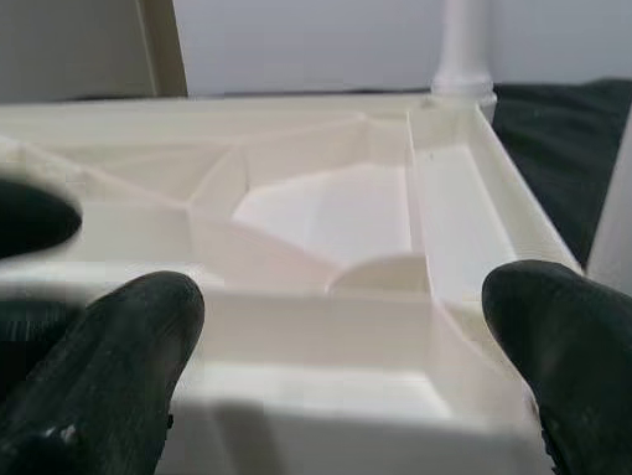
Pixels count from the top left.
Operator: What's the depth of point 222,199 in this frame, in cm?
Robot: 31.6 centimetres
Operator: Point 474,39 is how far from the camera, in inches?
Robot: 14.9 inches
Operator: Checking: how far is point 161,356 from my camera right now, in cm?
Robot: 7.8 centimetres
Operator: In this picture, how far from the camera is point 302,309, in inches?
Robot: 5.8 inches
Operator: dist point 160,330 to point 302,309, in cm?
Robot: 7.2 centimetres
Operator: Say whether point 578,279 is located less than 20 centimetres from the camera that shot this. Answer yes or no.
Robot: Yes
